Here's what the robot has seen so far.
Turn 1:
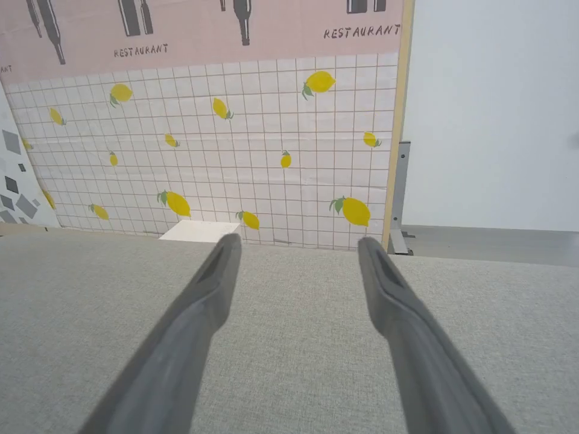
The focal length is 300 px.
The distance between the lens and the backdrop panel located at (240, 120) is 832 mm.
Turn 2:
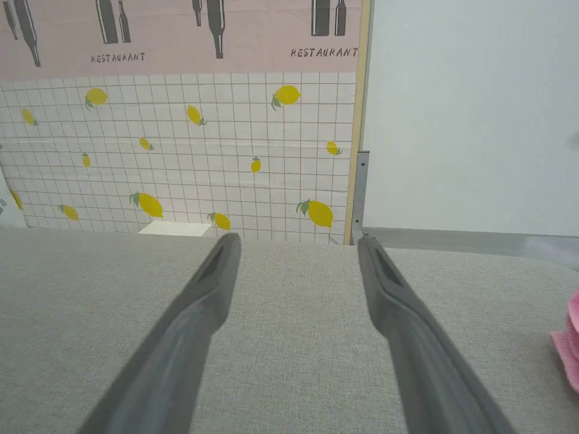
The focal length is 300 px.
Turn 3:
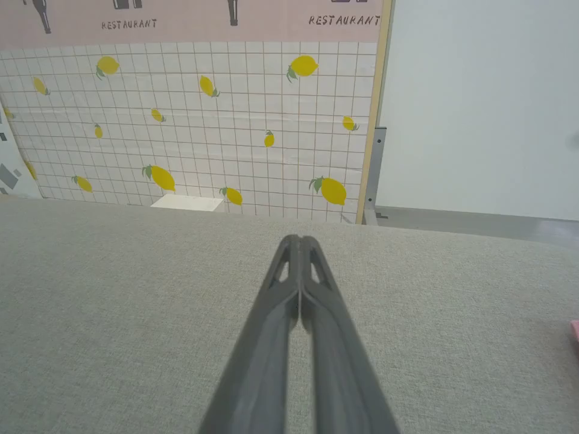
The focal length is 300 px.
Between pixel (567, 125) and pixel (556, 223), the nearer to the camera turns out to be pixel (567, 125).
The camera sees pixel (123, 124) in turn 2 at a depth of 922 mm.
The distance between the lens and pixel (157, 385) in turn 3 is 219 mm.
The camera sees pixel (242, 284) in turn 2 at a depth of 355 mm.
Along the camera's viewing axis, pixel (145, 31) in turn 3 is 809 mm out.
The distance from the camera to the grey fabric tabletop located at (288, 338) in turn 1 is 258 mm.
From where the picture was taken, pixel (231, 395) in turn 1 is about 213 mm away.
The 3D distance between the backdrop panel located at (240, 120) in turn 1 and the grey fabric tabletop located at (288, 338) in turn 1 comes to 700 mm.
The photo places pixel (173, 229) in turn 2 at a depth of 1001 mm.
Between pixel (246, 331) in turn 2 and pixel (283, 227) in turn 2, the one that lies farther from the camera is pixel (283, 227) in turn 2.
